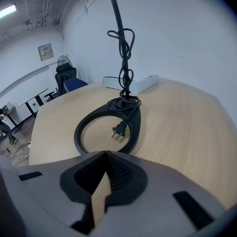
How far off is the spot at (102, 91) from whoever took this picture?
15.3 inches
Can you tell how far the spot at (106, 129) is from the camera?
6.6 inches
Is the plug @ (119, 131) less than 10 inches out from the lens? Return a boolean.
True
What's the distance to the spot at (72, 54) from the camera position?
56.7 inches
